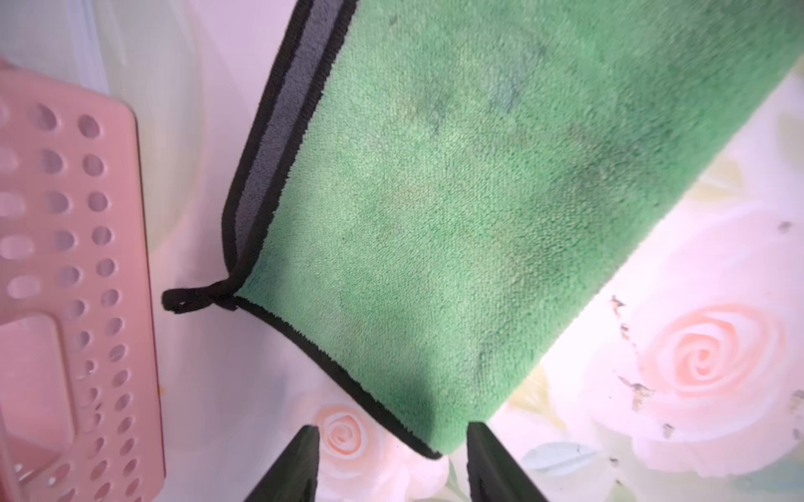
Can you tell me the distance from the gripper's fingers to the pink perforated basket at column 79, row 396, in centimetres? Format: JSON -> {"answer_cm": 15.7}
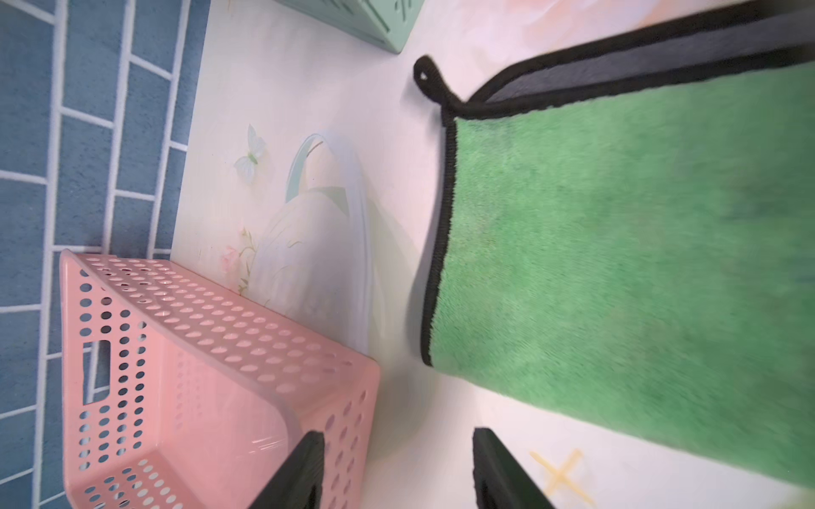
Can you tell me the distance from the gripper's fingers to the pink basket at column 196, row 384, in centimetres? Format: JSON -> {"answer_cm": 31.6}
